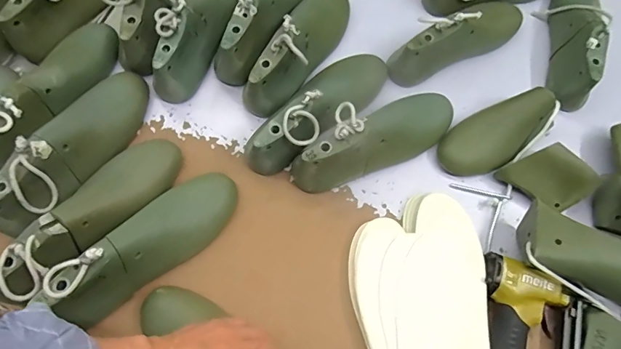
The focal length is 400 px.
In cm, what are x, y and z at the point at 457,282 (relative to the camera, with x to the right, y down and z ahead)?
(18.2, 13.3, 49.8)

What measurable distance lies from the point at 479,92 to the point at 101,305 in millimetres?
596

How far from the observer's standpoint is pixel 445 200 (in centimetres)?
52.8

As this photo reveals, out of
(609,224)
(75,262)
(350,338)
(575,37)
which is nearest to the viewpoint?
(75,262)

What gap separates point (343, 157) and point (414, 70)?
190mm

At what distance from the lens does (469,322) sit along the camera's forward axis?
0.484 meters

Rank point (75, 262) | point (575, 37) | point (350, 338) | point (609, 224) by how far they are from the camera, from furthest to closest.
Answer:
point (575, 37) → point (609, 224) → point (350, 338) → point (75, 262)

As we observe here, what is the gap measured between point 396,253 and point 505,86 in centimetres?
33.6

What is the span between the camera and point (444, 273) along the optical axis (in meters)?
0.503

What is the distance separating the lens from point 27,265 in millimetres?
431

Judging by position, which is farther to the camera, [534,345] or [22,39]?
[22,39]

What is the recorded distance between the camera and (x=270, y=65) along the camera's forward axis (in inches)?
21.13

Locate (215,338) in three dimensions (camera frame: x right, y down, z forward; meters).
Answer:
(-0.096, 0.165, 0.407)

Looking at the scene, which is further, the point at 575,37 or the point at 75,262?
the point at 575,37

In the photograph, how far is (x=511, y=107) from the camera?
56.0 cm

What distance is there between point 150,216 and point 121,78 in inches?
8.69

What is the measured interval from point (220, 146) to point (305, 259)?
0.648 feet

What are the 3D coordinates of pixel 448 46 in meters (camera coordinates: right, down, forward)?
(0.202, -0.187, 0.592)

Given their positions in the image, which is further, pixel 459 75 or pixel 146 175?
pixel 459 75

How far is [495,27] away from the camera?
24.81 inches

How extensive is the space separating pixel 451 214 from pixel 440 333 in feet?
0.482

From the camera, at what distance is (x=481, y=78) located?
0.635 m

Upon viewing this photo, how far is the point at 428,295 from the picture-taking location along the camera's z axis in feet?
1.624
